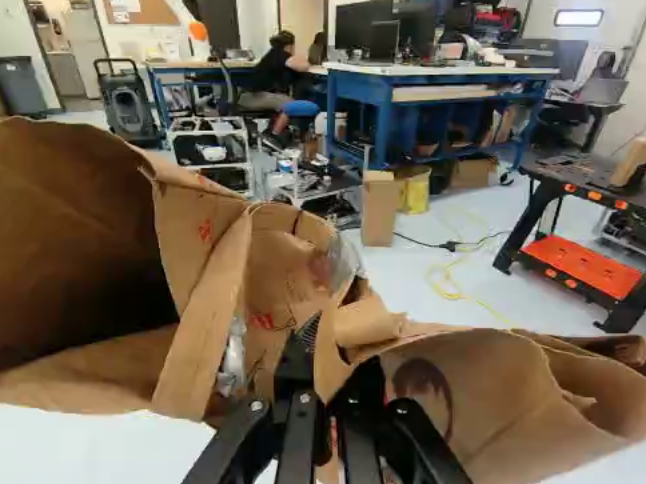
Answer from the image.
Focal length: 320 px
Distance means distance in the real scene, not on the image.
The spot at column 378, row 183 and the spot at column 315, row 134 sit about 5 ft from each other.
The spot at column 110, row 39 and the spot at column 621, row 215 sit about 23 ft from each other.
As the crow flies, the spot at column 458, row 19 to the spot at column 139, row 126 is 14 ft.
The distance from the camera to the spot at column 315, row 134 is 10 ft.
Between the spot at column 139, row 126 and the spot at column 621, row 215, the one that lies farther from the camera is the spot at column 139, row 126.
